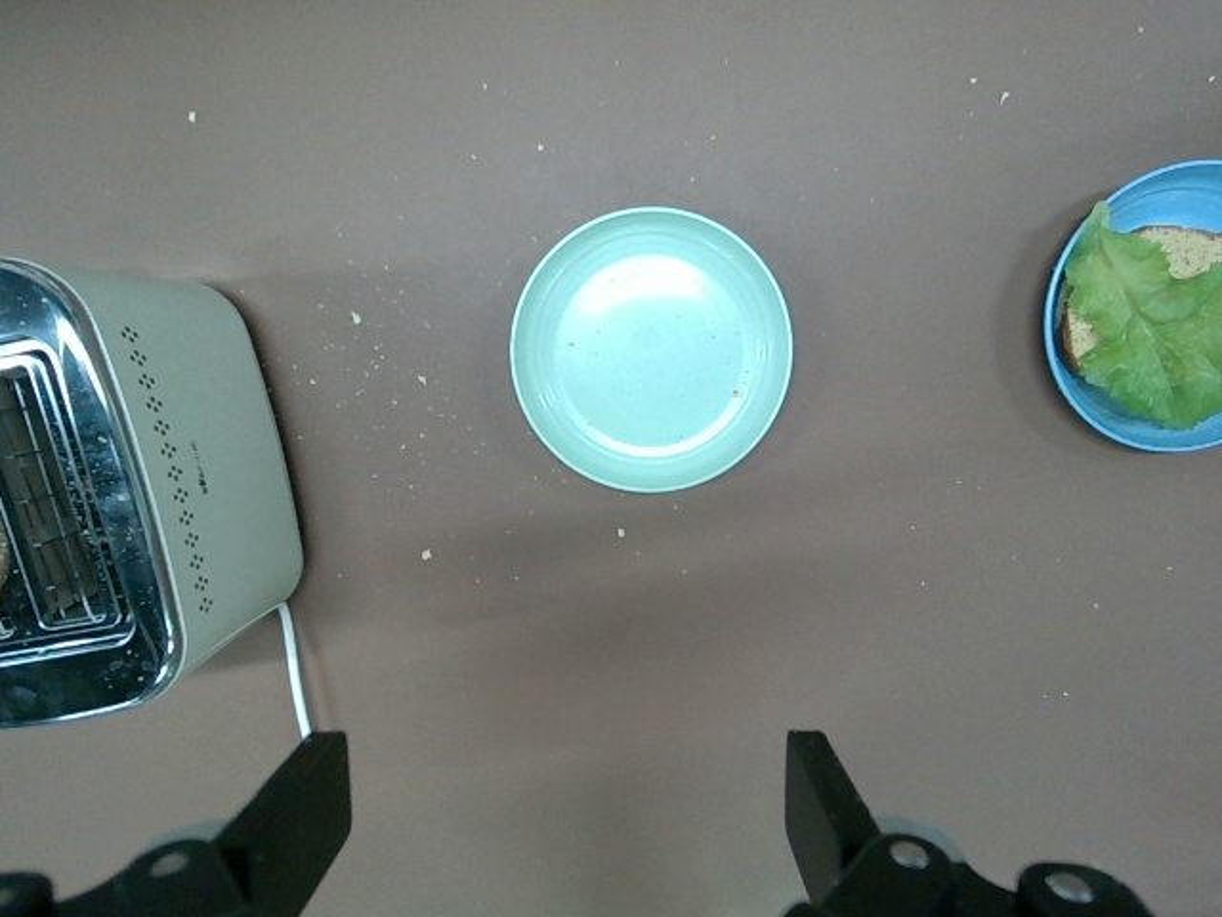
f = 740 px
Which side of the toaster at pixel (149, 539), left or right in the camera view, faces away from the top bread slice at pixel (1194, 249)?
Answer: Left
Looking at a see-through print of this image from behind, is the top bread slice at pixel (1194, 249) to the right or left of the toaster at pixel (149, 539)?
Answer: Left
